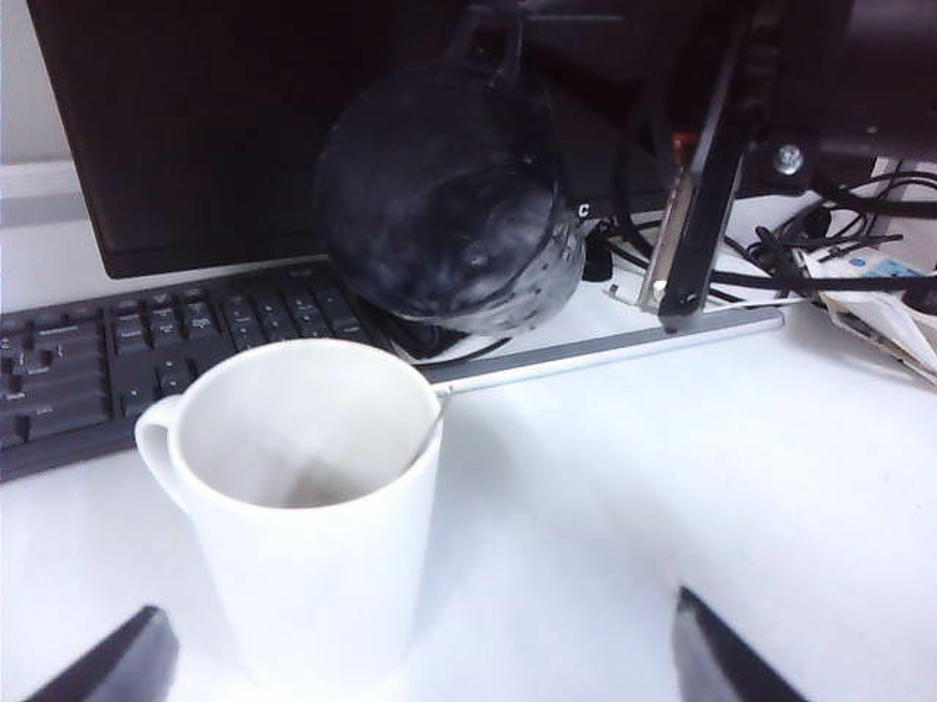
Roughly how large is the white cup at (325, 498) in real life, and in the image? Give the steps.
Real size: about 13.6 cm
Opposite edges: (250, 349), (404, 652)
Size in the image = sqrt((404 - 250)^2 + (652 - 349)^2) = 340 px
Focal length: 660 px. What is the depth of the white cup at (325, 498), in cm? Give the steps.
Depth = focal length * real size / size in the image = 660 * 13.6 / 340 = 26.4 cm
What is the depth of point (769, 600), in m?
0.315
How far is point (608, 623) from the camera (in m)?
0.299
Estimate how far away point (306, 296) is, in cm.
44.4
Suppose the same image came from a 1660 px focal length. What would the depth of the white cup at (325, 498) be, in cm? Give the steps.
Depth = focal length * real size / size in the image = 1660 * 13.6 / 340 = 66.4 cm
